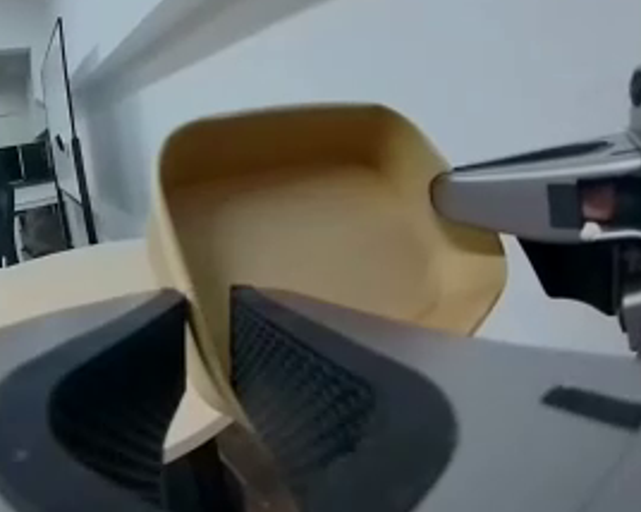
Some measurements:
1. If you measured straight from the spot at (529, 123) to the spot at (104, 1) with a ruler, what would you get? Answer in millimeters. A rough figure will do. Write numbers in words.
One thousand five hundred forty millimetres
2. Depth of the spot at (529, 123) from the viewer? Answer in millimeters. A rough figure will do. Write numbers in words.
Five hundred twenty-four millimetres
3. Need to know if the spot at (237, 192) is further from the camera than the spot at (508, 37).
No
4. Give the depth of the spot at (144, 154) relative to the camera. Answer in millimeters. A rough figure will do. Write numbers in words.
One thousand five hundred seventy millimetres
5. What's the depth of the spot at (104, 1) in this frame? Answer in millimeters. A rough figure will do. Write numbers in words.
One thousand twenty-nine millimetres
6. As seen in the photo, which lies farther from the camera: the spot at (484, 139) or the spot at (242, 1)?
The spot at (242, 1)
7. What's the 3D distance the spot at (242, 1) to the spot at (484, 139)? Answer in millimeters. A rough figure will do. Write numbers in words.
Six hundred ninety-four millimetres
